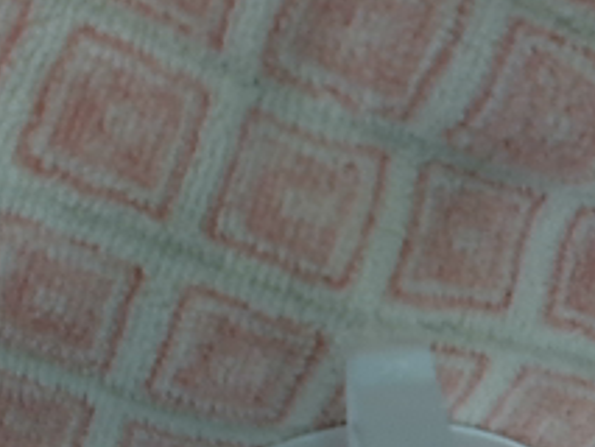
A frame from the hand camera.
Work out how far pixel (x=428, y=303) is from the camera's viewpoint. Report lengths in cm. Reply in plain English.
Somewhere near 10.3 centimeters.
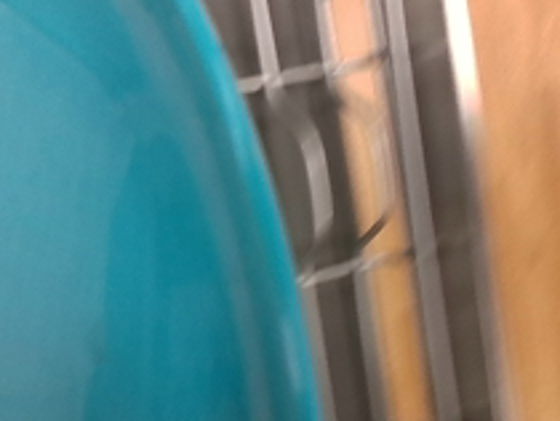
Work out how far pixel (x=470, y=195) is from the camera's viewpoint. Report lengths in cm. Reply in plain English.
Somewhere near 32.5 centimeters.
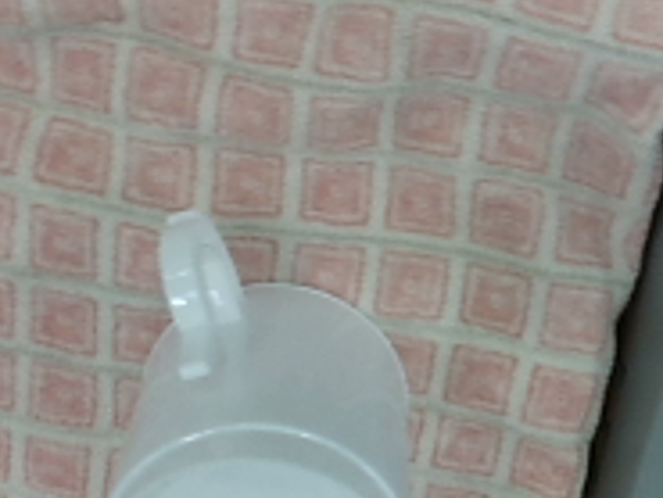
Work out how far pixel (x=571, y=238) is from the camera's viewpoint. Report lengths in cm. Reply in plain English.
Somewhere near 27.6 centimeters.
